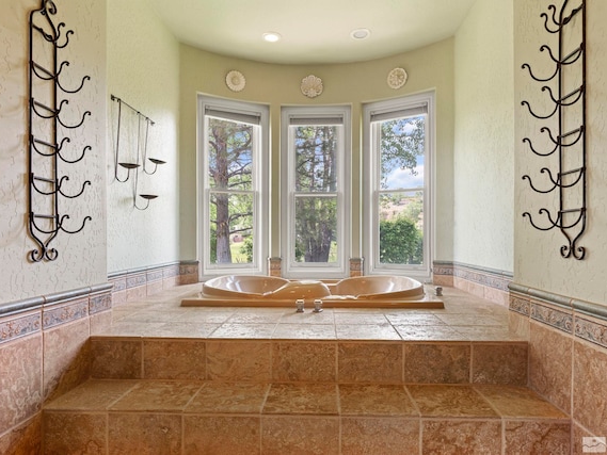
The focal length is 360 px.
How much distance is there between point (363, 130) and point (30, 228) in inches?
112

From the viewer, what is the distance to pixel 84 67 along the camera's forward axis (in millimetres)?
1528

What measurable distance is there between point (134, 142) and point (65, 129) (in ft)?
3.60

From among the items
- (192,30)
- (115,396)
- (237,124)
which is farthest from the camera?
(237,124)

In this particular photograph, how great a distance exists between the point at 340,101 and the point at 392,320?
7.50ft

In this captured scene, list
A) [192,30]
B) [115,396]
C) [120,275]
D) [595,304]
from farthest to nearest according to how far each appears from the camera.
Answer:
1. [192,30]
2. [120,275]
3. [115,396]
4. [595,304]

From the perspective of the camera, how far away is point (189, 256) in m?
3.20

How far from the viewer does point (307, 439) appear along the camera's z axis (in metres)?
1.26

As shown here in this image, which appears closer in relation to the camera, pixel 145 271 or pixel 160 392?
pixel 160 392

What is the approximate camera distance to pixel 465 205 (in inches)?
111

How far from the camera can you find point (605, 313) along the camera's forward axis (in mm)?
1058

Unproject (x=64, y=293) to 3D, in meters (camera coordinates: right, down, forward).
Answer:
(-0.94, 0.26, 1.42)

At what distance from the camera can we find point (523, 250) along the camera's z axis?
1.53 meters

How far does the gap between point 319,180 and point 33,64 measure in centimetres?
253

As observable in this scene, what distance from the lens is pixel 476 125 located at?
2638 mm

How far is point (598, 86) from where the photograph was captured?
1.11 metres

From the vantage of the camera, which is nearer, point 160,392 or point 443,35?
point 160,392

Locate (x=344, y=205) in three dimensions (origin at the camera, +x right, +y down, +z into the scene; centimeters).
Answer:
(40, -22, 348)

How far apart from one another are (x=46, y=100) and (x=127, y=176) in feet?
3.60

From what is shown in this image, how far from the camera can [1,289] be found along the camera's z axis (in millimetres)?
1151

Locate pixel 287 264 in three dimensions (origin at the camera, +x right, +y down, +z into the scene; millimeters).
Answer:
(-154, 362, 3468)

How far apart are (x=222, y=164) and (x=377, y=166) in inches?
58.5

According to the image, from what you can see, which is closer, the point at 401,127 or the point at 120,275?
the point at 120,275
